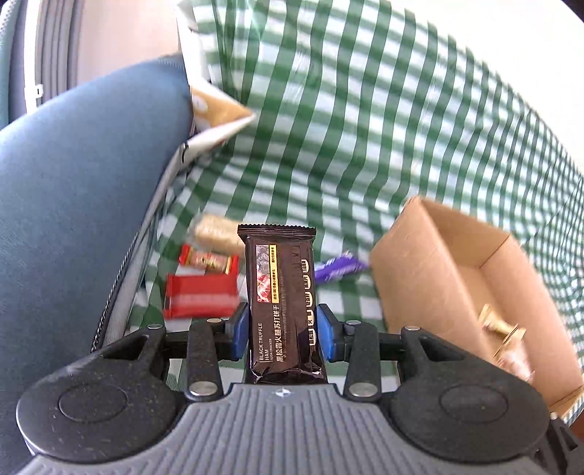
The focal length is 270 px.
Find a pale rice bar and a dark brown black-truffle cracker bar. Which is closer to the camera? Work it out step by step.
Pale rice bar: at (215, 234), depth ≈ 32.1 cm
Dark brown black-truffle cracker bar: at (281, 292), depth ≈ 12.9 cm
Comparison: 12.9 < 32.1
Closer: dark brown black-truffle cracker bar
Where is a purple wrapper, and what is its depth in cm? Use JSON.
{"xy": [338, 270], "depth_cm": 34.9}
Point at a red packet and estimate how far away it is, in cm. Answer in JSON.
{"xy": [201, 300], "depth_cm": 27.5}
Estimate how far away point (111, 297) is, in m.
0.214
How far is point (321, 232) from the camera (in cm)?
41.8
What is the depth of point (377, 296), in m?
0.371
